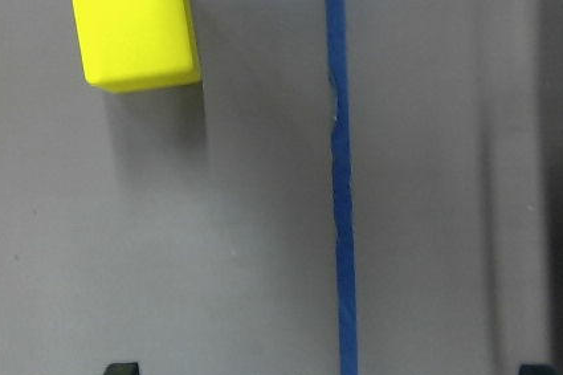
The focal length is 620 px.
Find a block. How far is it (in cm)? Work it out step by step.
Position in the image: (130, 8)
Opposite edges: (78, 35), (190, 19)
Size in pixels = sqrt((190 - 78)**2 + (35 - 19)**2) = 113 px
Physical size ~ 5.2 cm
Distance = focal length * physical size / size in pixels = 620 * 5.2 / 113 = 28.5 cm
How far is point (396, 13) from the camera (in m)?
0.334
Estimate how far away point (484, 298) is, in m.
0.347
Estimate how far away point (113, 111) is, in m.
0.335
